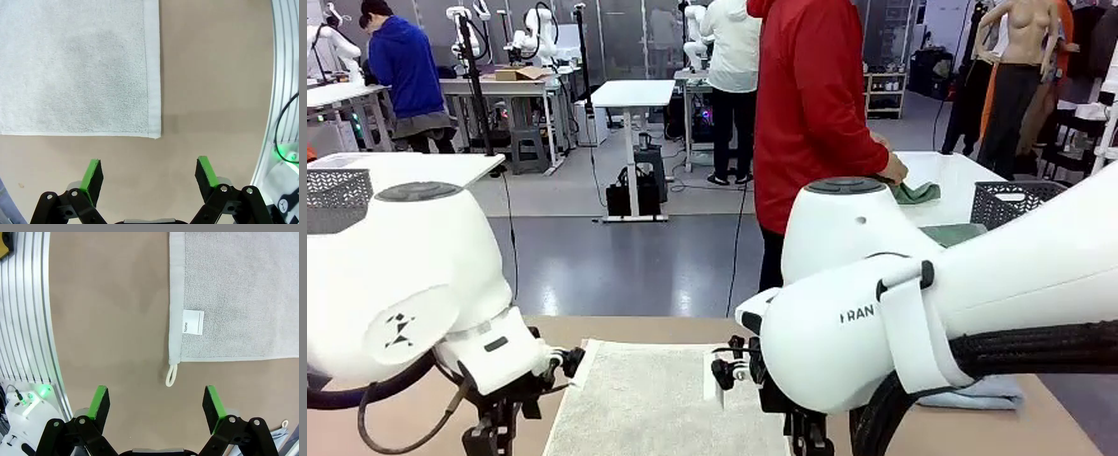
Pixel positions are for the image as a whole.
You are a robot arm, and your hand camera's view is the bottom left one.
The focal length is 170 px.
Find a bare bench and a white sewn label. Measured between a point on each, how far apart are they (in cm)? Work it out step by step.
Bare bench: at (112, 302), depth ~ 20.4 cm
White sewn label: at (192, 321), depth ~ 21.5 cm
Difference in the image plane ~ 10.5 cm
Depth difference = 21.5 - 20.4 = 1.1 cm
Total distance = sqrt(difference in the image plane**2 + depth difference**2) = sqrt(10.5**2 + 1.1**2) = 10.6 cm
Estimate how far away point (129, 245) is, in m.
0.179
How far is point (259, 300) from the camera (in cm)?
20.3
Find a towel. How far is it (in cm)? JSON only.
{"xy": [238, 292], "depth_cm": 20.0}
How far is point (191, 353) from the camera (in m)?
0.231
